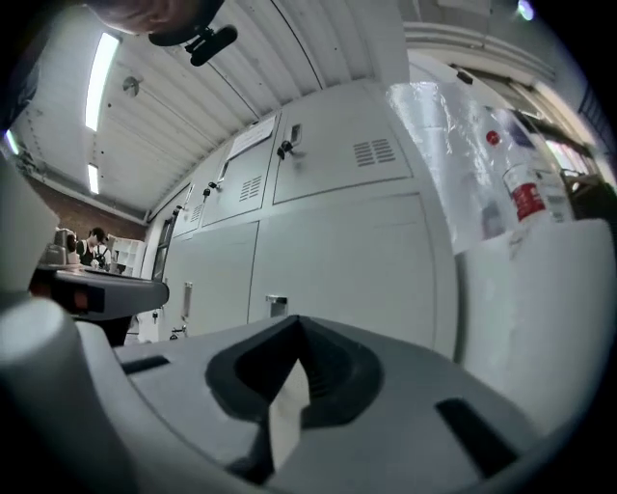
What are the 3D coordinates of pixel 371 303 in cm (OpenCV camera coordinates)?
(8.9, 7.3, 17.0)

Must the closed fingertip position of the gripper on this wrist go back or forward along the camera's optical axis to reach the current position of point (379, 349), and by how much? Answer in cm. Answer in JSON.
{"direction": "back", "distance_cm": 5.1}

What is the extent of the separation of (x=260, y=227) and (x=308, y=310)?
0.599 feet

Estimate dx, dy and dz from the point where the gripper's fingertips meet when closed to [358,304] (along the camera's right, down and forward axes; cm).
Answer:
(8.1, 2.3, 7.0)

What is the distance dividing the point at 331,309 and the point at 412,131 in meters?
0.352

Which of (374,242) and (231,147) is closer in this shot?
(374,242)

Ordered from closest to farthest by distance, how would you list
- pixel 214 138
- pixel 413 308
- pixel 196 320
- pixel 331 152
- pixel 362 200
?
pixel 413 308, pixel 362 200, pixel 331 152, pixel 196 320, pixel 214 138

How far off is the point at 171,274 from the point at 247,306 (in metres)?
0.460

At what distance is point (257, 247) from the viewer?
27.8cm

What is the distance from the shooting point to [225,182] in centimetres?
42.3

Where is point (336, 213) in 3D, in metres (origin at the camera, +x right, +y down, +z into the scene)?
(0.055, -0.052, 0.224)

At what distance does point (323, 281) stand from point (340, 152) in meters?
0.242

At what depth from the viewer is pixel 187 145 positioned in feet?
4.634

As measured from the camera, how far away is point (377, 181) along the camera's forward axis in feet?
0.679

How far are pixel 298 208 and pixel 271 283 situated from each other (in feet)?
0.458

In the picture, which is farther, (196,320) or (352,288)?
(196,320)

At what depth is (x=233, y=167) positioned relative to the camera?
430mm

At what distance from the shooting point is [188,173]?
1812mm

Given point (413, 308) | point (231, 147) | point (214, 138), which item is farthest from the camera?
point (214, 138)

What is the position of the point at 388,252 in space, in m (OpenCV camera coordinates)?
(0.115, 0.008, 0.176)

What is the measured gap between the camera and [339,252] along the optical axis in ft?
0.676

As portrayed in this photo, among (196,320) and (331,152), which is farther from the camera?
(196,320)

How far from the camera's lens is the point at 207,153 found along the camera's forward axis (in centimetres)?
161.9

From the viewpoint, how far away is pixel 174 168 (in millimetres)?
1742

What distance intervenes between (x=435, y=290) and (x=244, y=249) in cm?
32.8

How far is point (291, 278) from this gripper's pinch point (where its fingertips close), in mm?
122

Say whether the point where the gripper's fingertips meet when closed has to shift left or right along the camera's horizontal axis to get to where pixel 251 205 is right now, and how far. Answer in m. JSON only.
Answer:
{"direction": "left", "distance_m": 0.111}
